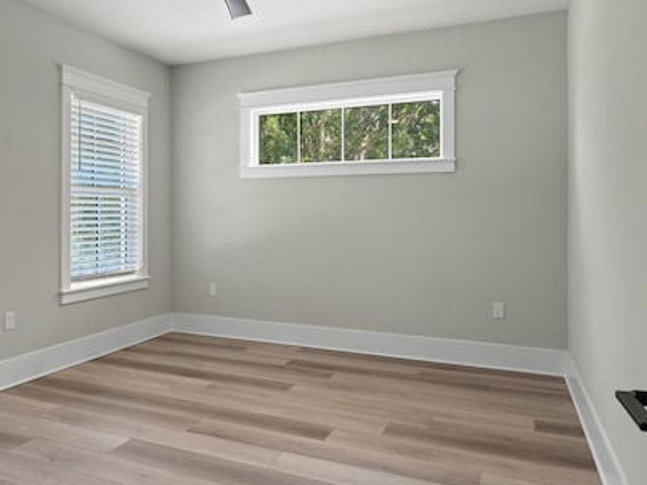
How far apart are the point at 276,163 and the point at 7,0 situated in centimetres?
249

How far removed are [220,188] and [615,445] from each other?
3.69 meters

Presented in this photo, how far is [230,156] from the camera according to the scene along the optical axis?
489cm

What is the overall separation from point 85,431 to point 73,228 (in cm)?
180

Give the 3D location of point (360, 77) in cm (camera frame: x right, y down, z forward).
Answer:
(31, -143, 442)

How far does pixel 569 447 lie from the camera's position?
110 inches

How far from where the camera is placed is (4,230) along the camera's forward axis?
332 centimetres

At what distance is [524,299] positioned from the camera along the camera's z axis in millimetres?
4112

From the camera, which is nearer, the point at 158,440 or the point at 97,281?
the point at 158,440

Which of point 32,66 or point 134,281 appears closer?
point 32,66

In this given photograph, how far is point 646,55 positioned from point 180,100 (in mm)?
4227

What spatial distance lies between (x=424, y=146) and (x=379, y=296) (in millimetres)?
1319

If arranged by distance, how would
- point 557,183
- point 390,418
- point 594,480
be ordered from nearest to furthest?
point 594,480 < point 390,418 < point 557,183

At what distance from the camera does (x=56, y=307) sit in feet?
12.4

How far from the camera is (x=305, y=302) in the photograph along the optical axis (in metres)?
4.70

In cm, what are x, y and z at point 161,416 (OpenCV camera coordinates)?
(-96, 102, 301)

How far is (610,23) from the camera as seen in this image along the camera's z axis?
7.60ft

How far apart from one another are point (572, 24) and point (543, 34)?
34 cm

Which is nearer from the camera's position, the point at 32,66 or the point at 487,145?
the point at 32,66

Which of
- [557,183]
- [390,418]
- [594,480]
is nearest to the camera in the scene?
[594,480]

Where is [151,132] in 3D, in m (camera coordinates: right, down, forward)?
(-1.68, -1.07, 4.81)

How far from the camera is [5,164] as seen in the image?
3.29 m

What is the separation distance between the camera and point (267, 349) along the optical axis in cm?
458
